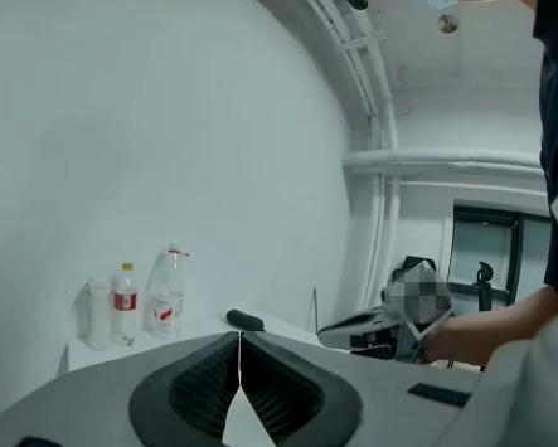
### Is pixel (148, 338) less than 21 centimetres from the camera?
No

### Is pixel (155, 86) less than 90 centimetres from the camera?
Yes

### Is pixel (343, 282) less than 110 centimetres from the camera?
No

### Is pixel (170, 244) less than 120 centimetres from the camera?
Yes

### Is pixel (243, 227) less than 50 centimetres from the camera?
No

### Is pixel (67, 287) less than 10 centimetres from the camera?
No

